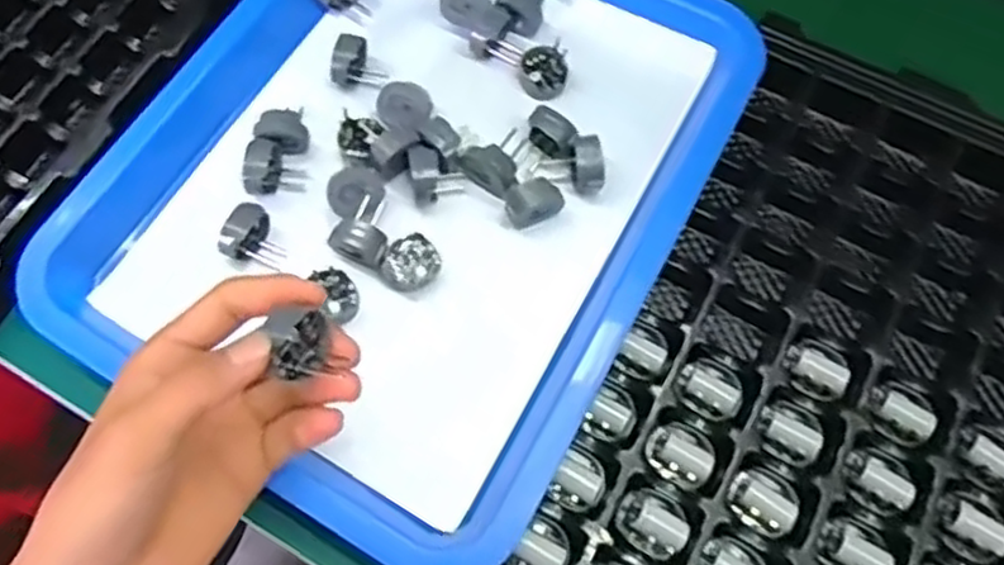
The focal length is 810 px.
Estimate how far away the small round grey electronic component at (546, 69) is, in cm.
44.7
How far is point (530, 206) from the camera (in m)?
0.41
